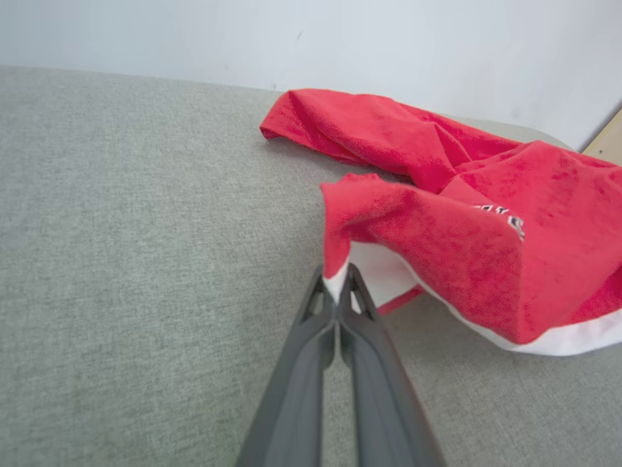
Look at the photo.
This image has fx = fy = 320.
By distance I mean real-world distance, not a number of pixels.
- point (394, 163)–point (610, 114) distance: 57.7 in
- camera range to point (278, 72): 22.9 in
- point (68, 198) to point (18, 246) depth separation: 0.9 in
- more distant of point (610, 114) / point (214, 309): point (610, 114)
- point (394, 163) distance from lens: 8.0 in
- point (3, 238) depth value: 5.2 in
